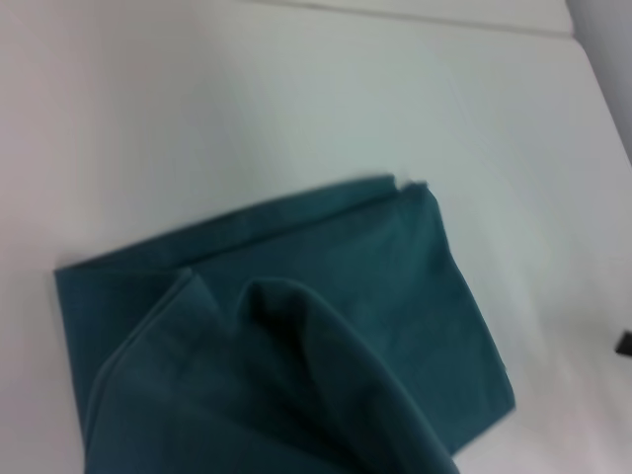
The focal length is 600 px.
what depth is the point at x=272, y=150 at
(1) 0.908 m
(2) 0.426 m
(2) 0.426 m

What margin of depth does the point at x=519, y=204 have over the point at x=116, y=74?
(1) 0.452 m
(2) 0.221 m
(2) 0.221 m

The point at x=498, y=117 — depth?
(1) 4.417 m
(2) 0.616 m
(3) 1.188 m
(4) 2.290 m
(2) 0.616 m

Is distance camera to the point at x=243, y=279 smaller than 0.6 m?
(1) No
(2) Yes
(2) Yes

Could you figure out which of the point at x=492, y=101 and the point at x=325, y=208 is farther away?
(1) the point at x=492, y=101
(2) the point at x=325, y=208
(1) the point at x=492, y=101

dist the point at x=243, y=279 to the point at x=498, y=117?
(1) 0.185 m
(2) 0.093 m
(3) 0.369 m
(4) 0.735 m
(3) 0.369 m

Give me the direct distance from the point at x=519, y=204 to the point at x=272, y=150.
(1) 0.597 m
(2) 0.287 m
(2) 0.287 m

